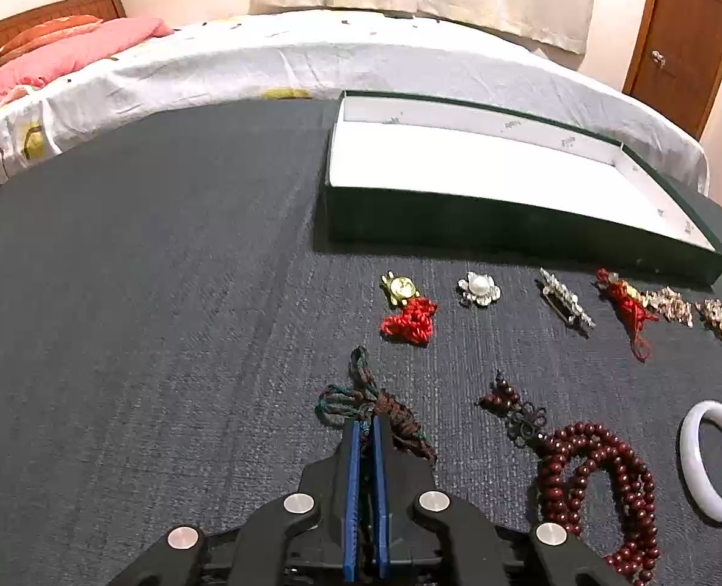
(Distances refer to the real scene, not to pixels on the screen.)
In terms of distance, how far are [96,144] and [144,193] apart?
24.4cm

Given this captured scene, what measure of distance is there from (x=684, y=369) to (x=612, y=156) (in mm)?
308

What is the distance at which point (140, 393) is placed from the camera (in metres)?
0.132

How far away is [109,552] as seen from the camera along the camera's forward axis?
0.084 m

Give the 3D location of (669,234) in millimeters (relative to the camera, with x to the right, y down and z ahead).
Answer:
(295, -67, 267)

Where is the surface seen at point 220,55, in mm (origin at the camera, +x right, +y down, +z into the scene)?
(-222, -387, 481)

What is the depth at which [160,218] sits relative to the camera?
0.225 meters

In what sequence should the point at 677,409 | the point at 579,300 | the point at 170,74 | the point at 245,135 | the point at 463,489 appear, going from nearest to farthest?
the point at 463,489 → the point at 677,409 → the point at 579,300 → the point at 245,135 → the point at 170,74

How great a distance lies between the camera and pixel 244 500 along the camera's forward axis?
0.107m

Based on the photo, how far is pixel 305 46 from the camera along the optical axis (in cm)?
48.1

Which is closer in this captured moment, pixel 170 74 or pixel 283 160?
pixel 283 160

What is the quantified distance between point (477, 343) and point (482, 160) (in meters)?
0.207

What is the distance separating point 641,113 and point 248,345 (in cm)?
72.7

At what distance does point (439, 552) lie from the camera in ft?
0.191

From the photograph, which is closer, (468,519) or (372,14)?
(468,519)

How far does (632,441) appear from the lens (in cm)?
12.5

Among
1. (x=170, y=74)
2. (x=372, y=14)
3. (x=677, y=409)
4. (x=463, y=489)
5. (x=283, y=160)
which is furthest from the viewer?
(x=372, y=14)

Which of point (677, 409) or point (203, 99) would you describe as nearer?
point (677, 409)

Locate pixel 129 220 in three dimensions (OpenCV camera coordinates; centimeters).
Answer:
(-16.2, -5.5, 22.4)

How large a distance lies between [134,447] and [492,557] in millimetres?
129

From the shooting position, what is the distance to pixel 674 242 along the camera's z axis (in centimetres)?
19.1

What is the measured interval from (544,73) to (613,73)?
6.010ft

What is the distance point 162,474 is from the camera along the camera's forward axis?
10.9cm
